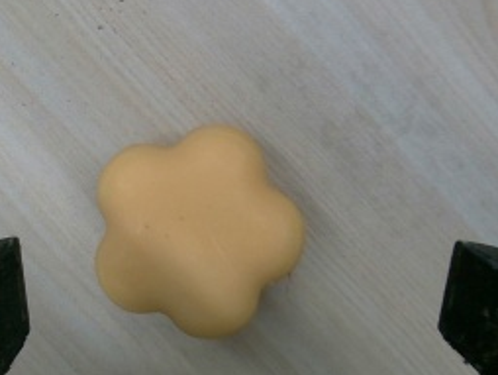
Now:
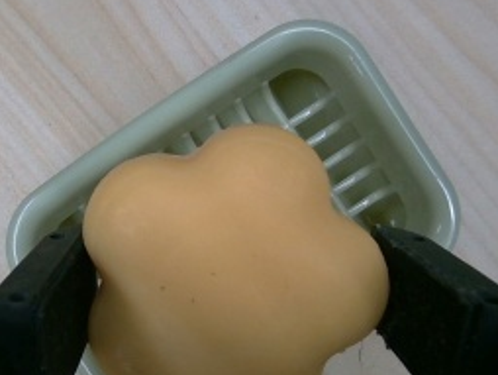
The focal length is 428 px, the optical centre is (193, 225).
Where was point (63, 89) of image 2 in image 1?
out of view
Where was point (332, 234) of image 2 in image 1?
moved
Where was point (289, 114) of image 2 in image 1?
out of view
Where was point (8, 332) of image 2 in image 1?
on the gripper
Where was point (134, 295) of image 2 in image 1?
moved
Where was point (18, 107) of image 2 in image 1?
out of view
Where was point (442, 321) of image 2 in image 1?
on the gripper
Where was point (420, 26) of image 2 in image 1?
out of view
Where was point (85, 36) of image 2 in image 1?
out of view
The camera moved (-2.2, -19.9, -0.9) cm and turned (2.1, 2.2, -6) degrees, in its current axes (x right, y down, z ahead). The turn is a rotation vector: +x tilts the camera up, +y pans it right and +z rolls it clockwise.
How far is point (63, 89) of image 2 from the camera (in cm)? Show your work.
In image 1: out of view, so can't triangulate
Depth ≈ 15.6 cm
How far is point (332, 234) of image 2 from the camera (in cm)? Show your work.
In image 1: it moved, so can't triangulate
Depth ≈ 8.0 cm
